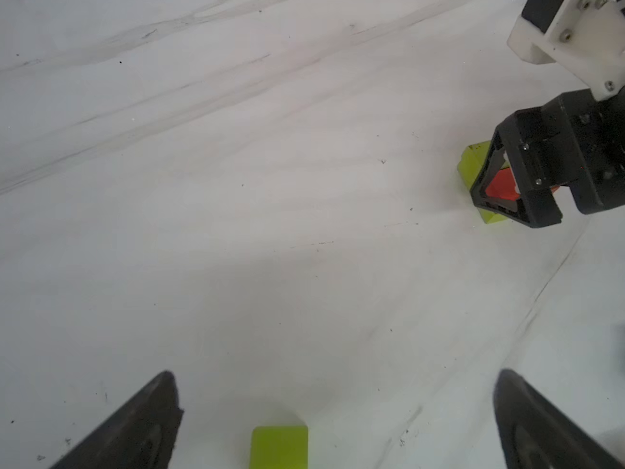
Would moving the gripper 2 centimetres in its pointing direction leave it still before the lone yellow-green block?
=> Yes.
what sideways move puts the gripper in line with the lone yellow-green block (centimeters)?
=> 2.9 left
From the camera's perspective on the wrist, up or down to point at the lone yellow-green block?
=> down
